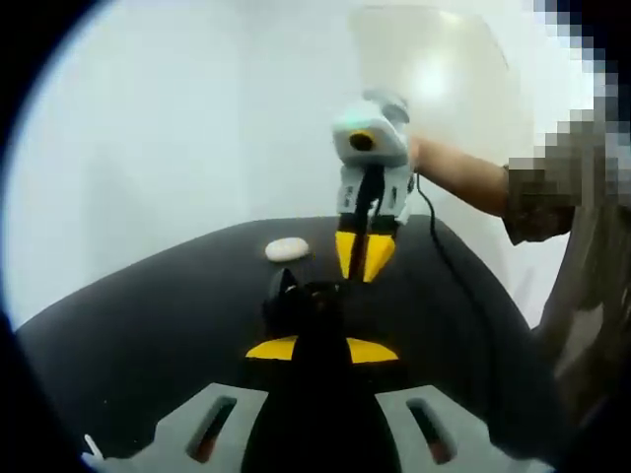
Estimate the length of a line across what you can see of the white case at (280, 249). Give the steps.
Real size ≈ 6.5 cm
Edge pixels: (265, 252), (309, 246)
Size in the image = √((309 - 265)² + (252 - 246)²) = 44 px
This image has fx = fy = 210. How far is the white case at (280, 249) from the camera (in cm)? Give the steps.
Depth = focal length × real size / size in the image = 210 × 6.5 / 44 = 31.0 cm
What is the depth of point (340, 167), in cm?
63.6
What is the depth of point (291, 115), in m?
0.629
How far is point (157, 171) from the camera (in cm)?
42.9
